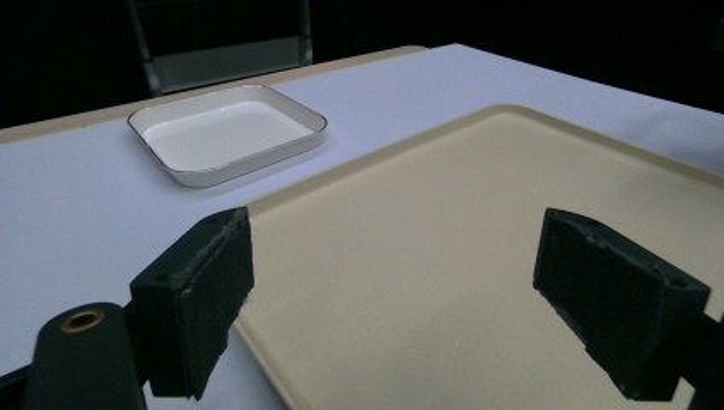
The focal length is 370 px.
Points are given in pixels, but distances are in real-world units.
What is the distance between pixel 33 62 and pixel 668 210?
179.3cm

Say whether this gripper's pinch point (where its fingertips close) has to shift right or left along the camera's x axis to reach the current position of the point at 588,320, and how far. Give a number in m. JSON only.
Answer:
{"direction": "right", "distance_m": 0.039}

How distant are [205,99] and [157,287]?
39.9 centimetres

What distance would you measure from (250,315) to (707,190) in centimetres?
38.3

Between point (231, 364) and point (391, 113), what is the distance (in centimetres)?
32.8

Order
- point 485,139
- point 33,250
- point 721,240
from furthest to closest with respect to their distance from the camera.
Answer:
point 485,139, point 721,240, point 33,250

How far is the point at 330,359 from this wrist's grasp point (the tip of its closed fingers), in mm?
102

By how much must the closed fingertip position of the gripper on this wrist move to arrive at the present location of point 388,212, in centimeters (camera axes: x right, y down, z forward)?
(1.0, -0.2, 16.5)

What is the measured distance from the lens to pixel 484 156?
35.2cm

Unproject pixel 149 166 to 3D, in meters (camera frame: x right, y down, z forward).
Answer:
(-0.188, -0.034, 0.326)

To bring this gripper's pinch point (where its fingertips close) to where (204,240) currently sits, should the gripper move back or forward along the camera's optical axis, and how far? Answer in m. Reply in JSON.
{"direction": "back", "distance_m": 0.037}

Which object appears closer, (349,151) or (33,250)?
(33,250)

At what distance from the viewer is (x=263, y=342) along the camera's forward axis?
190 mm

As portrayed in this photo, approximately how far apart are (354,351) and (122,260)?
0.163 meters

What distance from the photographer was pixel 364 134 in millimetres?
390

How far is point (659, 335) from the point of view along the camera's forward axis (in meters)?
0.060

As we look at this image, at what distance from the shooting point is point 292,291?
216mm

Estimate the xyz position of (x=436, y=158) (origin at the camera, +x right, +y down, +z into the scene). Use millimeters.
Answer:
(69, -44, 344)

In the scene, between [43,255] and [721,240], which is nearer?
[43,255]

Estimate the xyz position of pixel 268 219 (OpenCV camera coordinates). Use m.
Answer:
(-0.067, 0.010, 0.265)

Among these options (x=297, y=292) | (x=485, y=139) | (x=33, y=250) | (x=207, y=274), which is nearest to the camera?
(x=207, y=274)

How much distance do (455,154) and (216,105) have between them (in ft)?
0.886

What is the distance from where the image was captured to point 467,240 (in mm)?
259

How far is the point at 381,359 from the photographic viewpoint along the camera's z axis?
185mm

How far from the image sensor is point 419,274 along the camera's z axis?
0.232 meters

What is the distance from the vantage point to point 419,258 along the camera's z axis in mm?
242

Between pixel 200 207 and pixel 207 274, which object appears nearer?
pixel 207 274
